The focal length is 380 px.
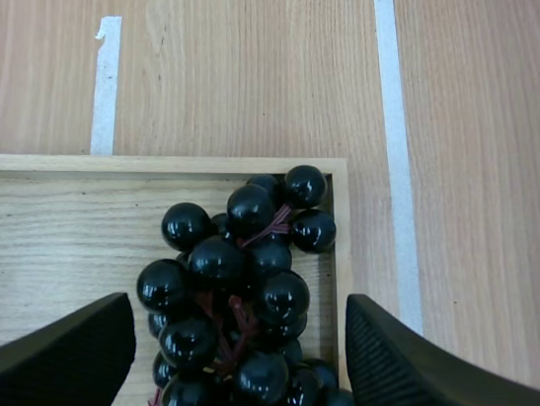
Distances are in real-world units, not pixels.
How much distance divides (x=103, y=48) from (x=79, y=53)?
1.3 cm

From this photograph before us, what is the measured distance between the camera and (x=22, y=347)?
78 mm

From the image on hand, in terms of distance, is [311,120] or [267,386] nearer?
[267,386]

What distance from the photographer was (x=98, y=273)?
19.1 centimetres

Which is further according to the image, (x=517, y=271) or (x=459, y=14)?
(x=459, y=14)

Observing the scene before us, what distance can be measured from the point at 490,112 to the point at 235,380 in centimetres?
19.9

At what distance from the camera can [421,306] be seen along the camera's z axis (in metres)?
0.197

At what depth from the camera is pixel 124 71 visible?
220 millimetres

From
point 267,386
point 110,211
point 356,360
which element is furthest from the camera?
point 110,211

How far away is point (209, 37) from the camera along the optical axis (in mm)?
224

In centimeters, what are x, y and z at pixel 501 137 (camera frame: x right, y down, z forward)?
(13.3, -3.8, 21.4)

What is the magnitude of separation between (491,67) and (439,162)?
2.72 inches

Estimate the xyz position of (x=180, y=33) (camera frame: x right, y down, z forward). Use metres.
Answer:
(-0.052, -0.099, 0.224)

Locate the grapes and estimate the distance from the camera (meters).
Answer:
(224, 262), 0.145 meters

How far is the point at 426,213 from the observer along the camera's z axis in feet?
0.676

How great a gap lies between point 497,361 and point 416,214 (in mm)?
86

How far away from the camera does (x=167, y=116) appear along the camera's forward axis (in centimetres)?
21.5

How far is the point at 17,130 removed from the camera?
21.3 cm
